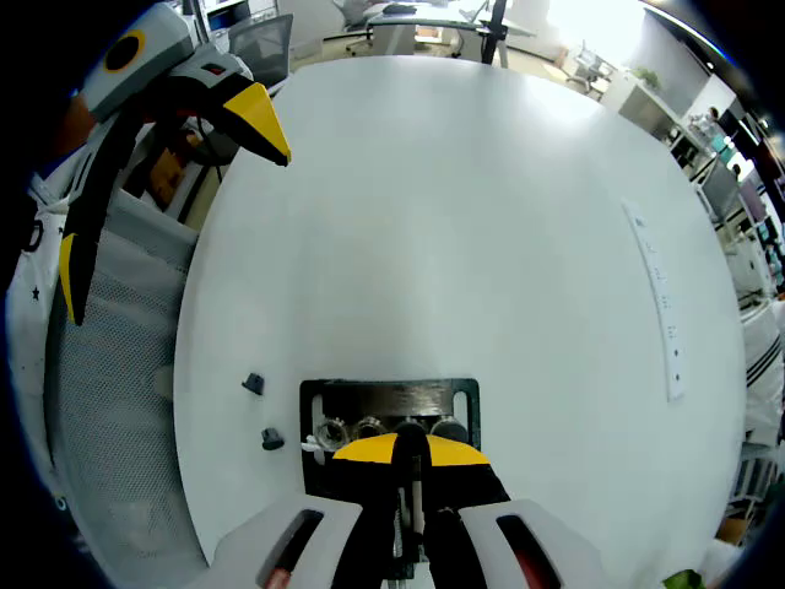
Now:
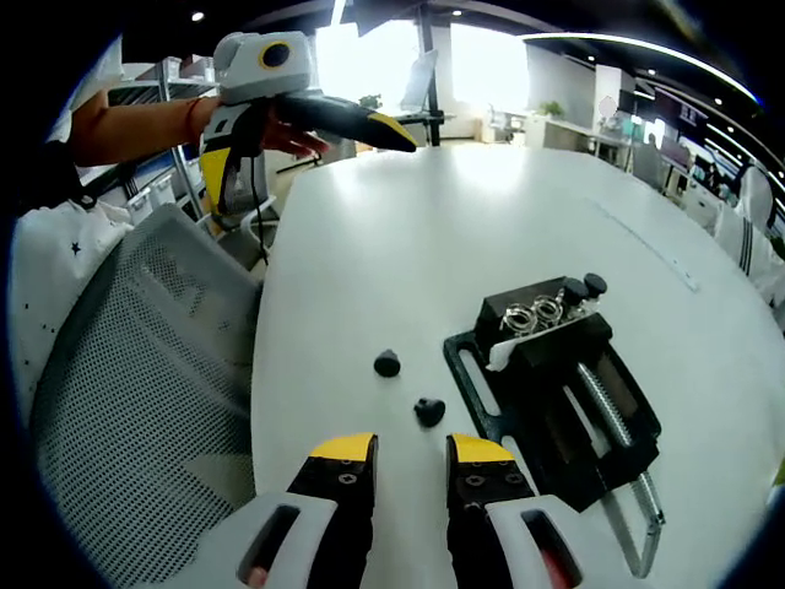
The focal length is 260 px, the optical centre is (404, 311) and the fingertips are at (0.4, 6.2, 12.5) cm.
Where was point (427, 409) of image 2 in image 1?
[267, 443]
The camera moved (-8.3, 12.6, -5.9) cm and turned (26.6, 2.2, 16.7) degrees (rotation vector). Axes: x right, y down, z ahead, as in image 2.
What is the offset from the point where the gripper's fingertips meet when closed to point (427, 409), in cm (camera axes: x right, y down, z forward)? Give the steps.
Same point in image 1: (267, 443)
Lens distortion: too large to triangulate
Depth ~ 15.0 cm
Right of the camera ~ 1.4 cm
Down from the camera ~ 5.9 cm
From the fingertips = (right, down, depth) - fingertips = (1.4, 5.9, 15.0) - (0.4, 6.2, 12.5) = (1.0, -0.3, 2.5) cm
Between the fingers? no
